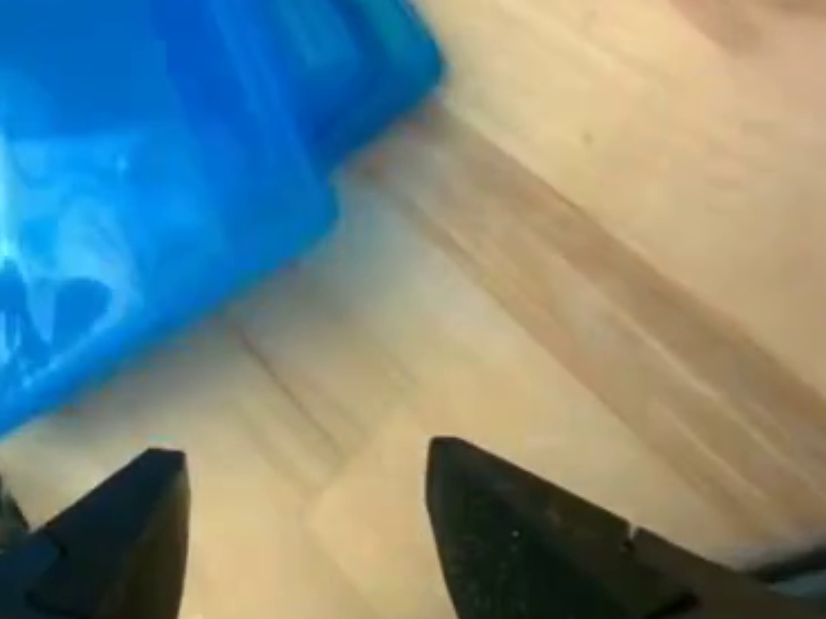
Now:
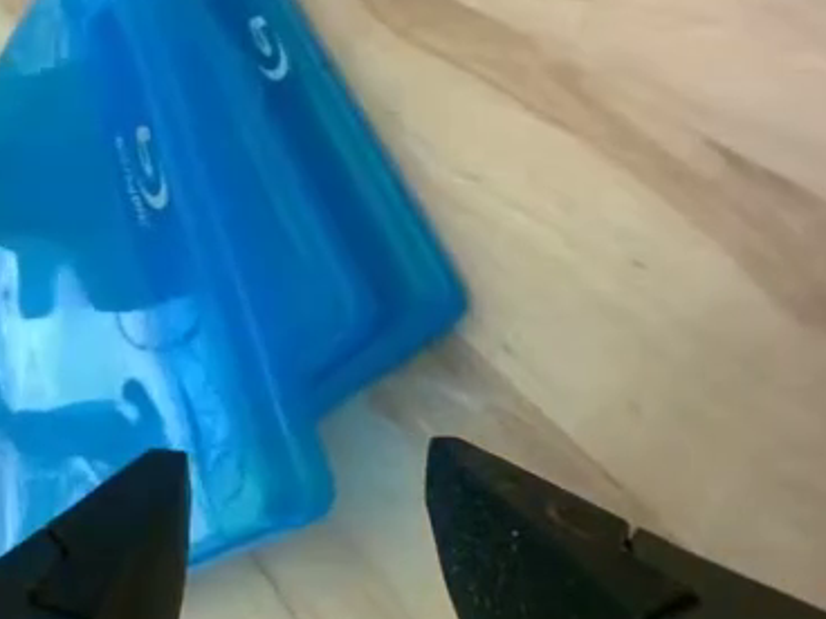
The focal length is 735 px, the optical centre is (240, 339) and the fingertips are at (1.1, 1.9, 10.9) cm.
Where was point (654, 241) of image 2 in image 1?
out of view
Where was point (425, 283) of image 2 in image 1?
[402, 48]
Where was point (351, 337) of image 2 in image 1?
[341, 93]
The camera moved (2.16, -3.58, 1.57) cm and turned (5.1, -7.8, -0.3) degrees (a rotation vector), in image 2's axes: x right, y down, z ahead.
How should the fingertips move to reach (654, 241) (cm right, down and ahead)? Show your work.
In image 1: out of view, so can't triangulate
Depth ≈ 11.1 cm
Right of the camera = (x − centre x) × depth ÷ focal length = (654 − 240) × 11.1 ÷ 735 = 6.3 cm
Down from the camera = (y − centre y) × depth ÷ focal length = (241 − 339) × 11.1 ÷ 735 = -1.5 cm
From the fingertips = (right, down, depth) − fingertips = (6.3, -1.5, 11.1) − (1.1, 1.9, 10.9) = (5.2, -3.4, 0.2) cm
Would closing now pinch that exact spot? no
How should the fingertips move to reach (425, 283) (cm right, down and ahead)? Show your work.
In image 1: (402, 48)
Lens distortion: small
Without the rotation = (402, 48) rotated by (-5.1, 7.8, 0.3) degrees = (505, 113)
Parallax in y = 113 − 283 = -170 px
Pixels from centre = 113 − 339 = -226 px
Depth = (focal length × move down − pixels from centre × move ahead) ÷ parallax = (735 × (-3.58) − (-226) × 1.57) ÷ (-170) = (-2631.3 − (-354.82)) ÷ (-170) = -2276.48 ÷ (-170) = 13.4 cm
Right of the camera = (x − centre x) × depth ÷ focal length = (425 − 240) × 13.4 ÷ 735 = 3.4 cm
Down from the camera = (y − centre y) × depth ÷ focal length = (283 − 339) × 13.4 ÷ 735 = -1.0 cm
From the fingertips = (right, down, depth) − fingertips = (3.4, -1.0, 13.4) − (1.1, 1.9, 10.9) = (2.3, -2.9, 2.5) cm
Would closing now pinch that exact spot? no
